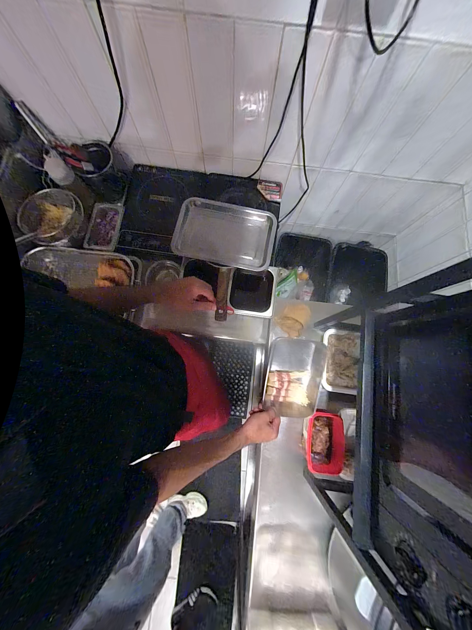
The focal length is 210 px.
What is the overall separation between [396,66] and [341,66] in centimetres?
11.3

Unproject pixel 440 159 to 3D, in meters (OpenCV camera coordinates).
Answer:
(0.628, -0.476, 0.652)

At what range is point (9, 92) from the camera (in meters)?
0.673

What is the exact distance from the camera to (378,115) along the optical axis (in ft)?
1.832

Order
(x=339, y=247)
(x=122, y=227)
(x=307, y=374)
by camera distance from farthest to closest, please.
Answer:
(x=339, y=247) > (x=122, y=227) > (x=307, y=374)

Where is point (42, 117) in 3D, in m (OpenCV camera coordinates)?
(-0.658, -0.672, 0.724)

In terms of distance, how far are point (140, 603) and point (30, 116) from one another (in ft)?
5.555

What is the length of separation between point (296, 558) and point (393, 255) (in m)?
1.344

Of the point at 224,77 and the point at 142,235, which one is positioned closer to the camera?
the point at 224,77

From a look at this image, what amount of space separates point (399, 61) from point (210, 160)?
0.548 meters

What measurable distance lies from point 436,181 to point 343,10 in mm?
602

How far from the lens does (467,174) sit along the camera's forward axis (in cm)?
68.8

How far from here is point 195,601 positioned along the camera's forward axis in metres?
1.294

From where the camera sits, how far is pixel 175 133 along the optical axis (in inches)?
28.14

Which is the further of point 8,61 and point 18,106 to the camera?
point 18,106

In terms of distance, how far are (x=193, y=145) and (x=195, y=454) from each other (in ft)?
3.092

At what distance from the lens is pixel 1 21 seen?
54.2 cm

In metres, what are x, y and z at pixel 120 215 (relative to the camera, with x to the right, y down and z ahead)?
(-0.436, -0.375, 0.803)

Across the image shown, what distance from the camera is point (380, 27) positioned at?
0.414 meters

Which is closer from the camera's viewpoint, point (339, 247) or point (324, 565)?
point (324, 565)

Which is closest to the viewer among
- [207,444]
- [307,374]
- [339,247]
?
[207,444]

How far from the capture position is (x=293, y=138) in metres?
0.649

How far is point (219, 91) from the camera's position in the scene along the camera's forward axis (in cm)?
57.9
